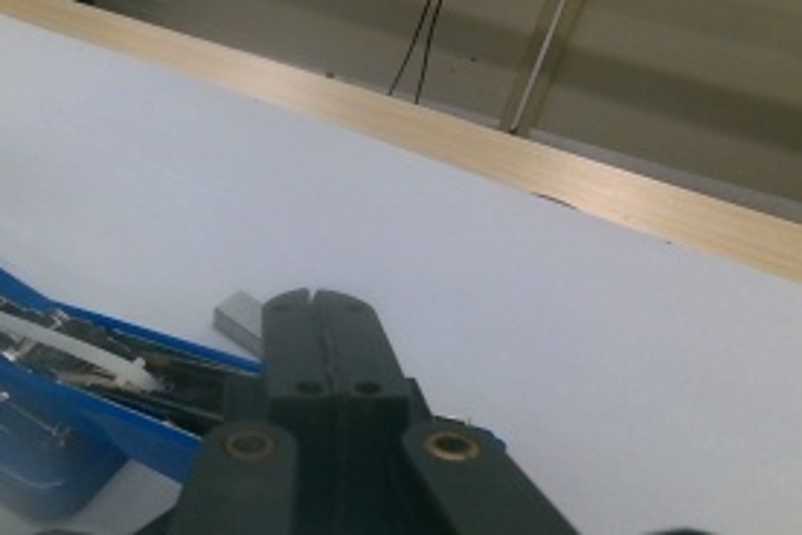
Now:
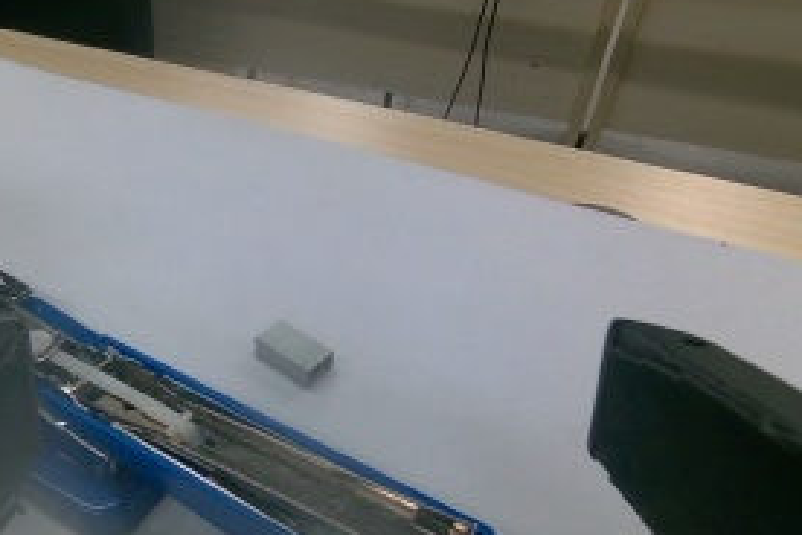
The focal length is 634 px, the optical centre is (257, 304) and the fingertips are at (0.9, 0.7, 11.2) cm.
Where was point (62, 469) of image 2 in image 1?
[0, 440]
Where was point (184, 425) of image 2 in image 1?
[136, 373]
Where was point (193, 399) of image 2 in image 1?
[149, 349]
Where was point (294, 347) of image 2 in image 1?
[254, 319]
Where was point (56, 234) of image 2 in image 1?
out of view
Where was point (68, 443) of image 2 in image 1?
[13, 417]
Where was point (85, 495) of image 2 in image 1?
[31, 474]
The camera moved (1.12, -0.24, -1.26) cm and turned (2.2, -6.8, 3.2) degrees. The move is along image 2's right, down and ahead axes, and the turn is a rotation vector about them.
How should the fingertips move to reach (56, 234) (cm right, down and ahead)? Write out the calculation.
Match in image 1: out of view, so can't triangulate
Depth ≈ 27.5 cm
Right of the camera = (x - centre x) × depth / focal length = (56 - 257) × 27.5 / 634 = -8.7 cm
Down from the camera = (y - centre y) × depth / focal length = (234 - 304) × 27.5 / 634 = -3.0 cm
Offset = (right, down, depth) - fingertips = (-8.7, -3.0, 27.5) - (0.9, 0.7, 11.2) = (-9.6, -3.7, 16.3) cm
Between the fingers? no
